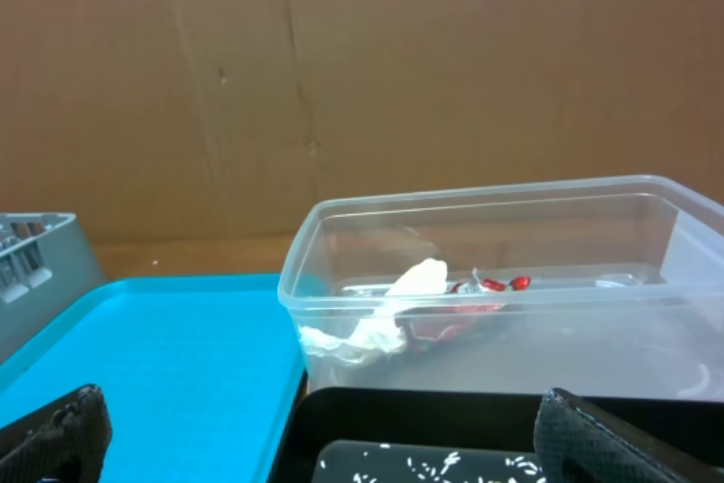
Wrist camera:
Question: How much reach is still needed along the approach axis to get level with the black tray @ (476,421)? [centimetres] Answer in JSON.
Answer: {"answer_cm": 13.9}

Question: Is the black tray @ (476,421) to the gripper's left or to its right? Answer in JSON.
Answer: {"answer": "right"}

